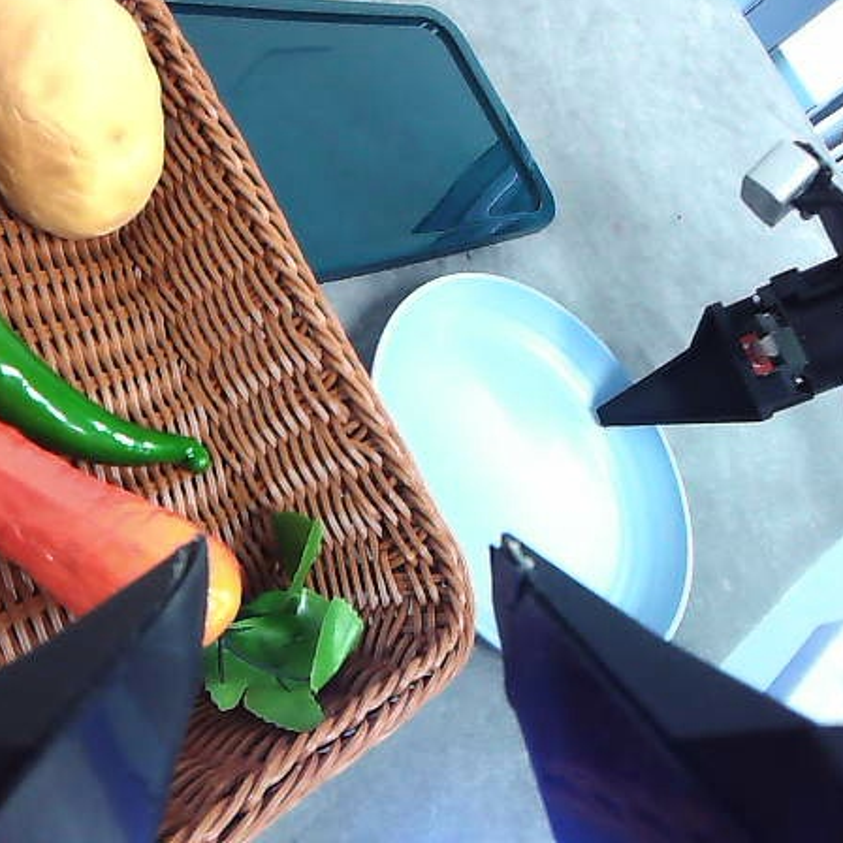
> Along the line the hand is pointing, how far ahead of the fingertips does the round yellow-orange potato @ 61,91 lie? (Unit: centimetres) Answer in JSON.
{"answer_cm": 18.9}
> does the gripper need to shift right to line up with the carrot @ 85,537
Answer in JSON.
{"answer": false}
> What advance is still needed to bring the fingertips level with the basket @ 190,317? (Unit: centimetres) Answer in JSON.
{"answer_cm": 21.6}
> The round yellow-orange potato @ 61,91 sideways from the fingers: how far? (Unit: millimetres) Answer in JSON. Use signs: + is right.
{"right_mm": -95}
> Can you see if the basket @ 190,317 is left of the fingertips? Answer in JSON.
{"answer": true}
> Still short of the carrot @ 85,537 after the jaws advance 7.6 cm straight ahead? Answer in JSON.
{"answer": true}
